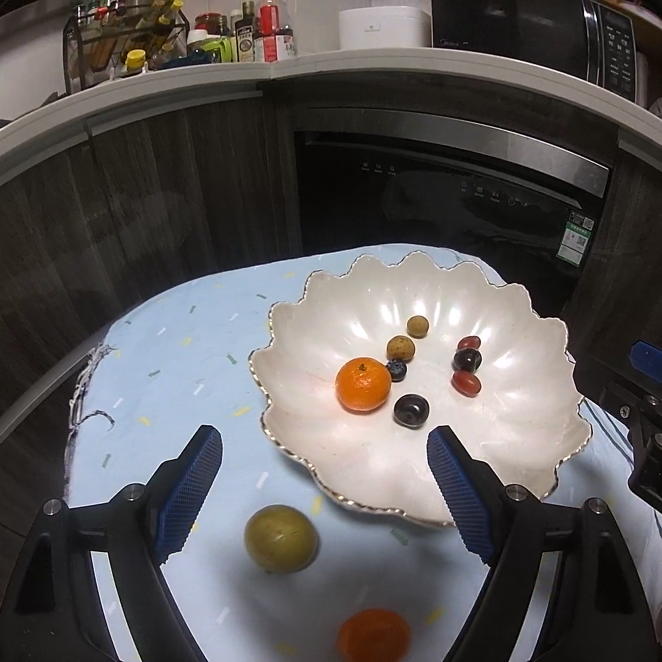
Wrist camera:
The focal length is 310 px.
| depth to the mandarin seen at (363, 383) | 25.0 cm |
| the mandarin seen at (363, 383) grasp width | 4.7 cm |
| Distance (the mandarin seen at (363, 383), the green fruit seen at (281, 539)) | 13.6 cm |
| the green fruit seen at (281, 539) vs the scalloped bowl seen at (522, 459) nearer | the green fruit |
